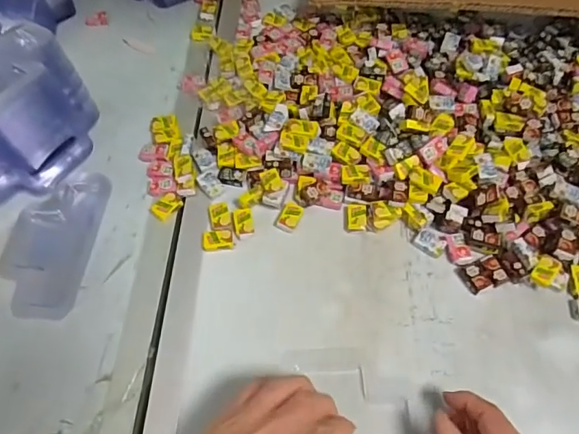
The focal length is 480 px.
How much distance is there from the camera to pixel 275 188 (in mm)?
430

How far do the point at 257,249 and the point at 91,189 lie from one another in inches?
6.96

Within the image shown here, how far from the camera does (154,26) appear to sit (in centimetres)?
59.0

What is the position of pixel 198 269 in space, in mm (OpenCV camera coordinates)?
(-80, 46, 418)

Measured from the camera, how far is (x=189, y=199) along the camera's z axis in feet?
1.483

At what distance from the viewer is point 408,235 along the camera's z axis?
43.5 centimetres

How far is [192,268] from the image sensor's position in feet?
1.371

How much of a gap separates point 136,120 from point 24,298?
0.215 meters

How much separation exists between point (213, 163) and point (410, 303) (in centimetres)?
22.6

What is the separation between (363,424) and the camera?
1.164ft

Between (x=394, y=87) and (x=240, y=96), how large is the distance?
15.8 cm

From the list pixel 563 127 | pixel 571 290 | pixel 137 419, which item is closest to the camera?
pixel 137 419

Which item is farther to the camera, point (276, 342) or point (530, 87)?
point (530, 87)

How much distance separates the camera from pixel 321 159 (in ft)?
1.466

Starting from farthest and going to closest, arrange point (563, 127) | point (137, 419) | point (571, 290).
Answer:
1. point (563, 127)
2. point (571, 290)
3. point (137, 419)

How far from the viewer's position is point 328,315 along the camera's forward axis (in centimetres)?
39.6

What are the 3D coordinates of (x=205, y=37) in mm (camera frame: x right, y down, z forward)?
(-99, -214, 568)

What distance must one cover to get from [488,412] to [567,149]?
0.266m

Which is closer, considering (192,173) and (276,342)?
(276,342)

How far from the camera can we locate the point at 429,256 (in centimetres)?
42.4

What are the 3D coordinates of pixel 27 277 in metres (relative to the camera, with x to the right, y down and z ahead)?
(-0.226, 0.052, 0.412)

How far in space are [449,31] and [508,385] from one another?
1.284 feet

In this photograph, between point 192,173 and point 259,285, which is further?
point 192,173
